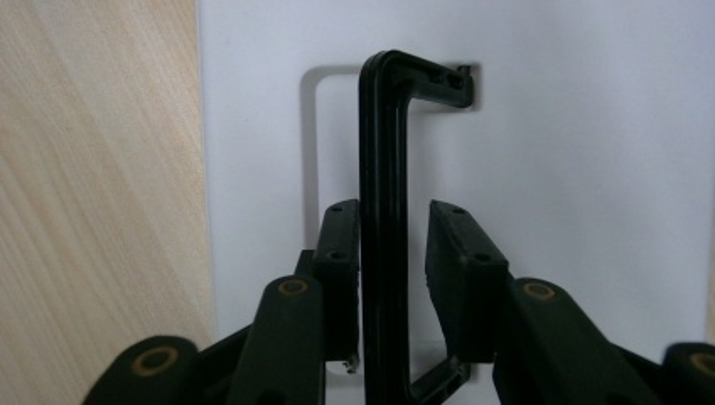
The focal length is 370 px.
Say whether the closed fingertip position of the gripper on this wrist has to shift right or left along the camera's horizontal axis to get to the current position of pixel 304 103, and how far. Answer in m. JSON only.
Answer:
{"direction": "left", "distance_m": 0.026}

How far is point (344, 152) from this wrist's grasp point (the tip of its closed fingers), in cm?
3.0

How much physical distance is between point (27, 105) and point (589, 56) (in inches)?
8.26

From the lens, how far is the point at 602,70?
0.12 m

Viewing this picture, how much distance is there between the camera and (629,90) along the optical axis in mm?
122

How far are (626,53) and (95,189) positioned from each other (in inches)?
8.01

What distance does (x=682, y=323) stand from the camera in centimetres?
12.2

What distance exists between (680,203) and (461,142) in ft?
0.28

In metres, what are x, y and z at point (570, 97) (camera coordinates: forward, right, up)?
(0.122, 0.072, 0.035)

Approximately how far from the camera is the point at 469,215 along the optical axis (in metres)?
0.09

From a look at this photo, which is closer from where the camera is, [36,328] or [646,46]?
[646,46]

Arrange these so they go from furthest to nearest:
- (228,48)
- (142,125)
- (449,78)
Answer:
(142,125) > (228,48) > (449,78)

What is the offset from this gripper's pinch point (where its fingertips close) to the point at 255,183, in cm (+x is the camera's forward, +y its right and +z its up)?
(1.3, -4.4, 1.3)

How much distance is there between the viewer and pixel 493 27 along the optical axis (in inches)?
4.67

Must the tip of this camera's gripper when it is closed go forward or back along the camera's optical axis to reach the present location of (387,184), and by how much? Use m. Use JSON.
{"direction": "back", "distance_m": 0.031}

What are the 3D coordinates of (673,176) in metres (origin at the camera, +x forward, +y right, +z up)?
(0.126, 0.110, 0.009)

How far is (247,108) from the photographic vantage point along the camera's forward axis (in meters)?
0.12

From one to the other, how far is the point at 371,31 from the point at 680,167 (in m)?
0.12

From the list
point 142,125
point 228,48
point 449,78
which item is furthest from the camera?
point 142,125

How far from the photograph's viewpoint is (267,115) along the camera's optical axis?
12.2cm

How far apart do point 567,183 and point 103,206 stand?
0.586 ft

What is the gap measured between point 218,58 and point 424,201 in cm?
8.1

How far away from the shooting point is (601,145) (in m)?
0.12

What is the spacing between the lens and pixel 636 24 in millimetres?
120

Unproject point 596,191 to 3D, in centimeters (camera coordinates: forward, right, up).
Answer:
(12.7, 8.3, 0.4)

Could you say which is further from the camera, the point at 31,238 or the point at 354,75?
the point at 31,238
